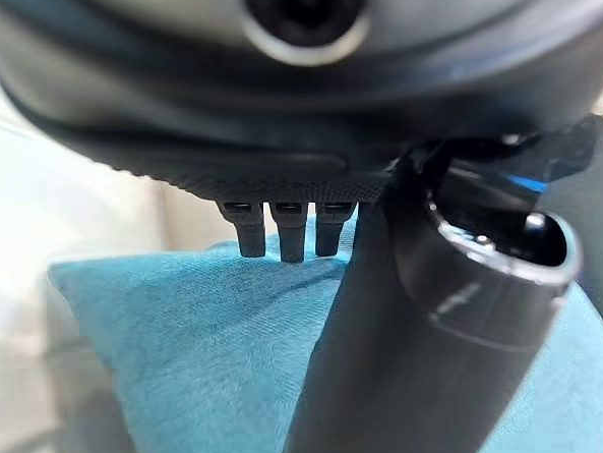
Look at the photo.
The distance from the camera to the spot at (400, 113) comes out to 0.05 meters.
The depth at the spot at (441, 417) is 0.07 meters.
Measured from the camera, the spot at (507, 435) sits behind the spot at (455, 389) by 0.08 meters.
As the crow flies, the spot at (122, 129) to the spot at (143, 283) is 0.12 meters.
